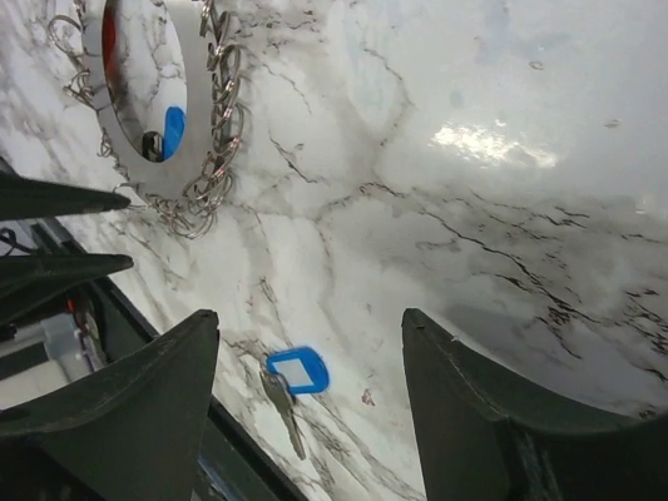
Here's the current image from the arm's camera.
Q1. What is the true 3D distance from pixel (369, 251) to pixel (575, 388), in centimeters? A rough figure will do.
A1. 8 centimeters.

Q2. How far away does pixel (573, 159) sit from the point where this was shot, in centimeters? A rough figure will do.
A2. 11 centimeters.

Q3. Give me the depth of pixel (275, 46). Use centimeters. A rough figure will do.
A3. 17 centimeters.

Q4. Estimate the depth separation of pixel (366, 21) relative to pixel (563, 167). Use centimeters. A rough figure will do.
A4. 3 centimeters.

Q5. Between pixel (369, 251) and pixel (575, 388), which is nearer the lens?
A5. Pixel (575, 388).

Q6. From where this photo was taken, how far away is pixel (386, 84), in centimeters? A rough figure will do.
A6. 14 centimeters.

Q7. what is distance between pixel (563, 167) and pixel (366, 21)
Use centimeters. A rough figure will do.
A7. 7 centimeters.

